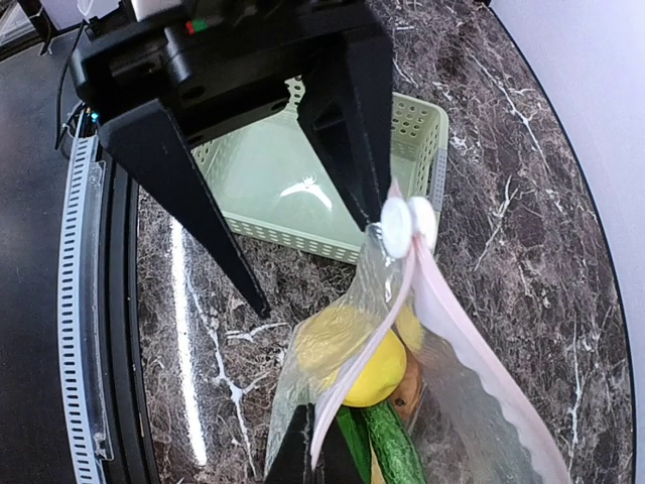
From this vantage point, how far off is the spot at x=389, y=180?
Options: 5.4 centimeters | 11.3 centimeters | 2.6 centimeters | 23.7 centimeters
11.3 centimeters
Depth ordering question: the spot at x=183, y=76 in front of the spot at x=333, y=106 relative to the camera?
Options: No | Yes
Yes
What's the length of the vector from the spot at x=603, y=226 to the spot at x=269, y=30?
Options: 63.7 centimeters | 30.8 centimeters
63.7 centimeters
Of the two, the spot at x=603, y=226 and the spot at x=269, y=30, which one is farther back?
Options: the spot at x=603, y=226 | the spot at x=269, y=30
the spot at x=603, y=226
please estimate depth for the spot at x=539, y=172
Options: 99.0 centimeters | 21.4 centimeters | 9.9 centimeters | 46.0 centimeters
46.0 centimeters
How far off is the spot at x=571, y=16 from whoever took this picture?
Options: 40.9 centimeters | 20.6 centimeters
40.9 centimeters
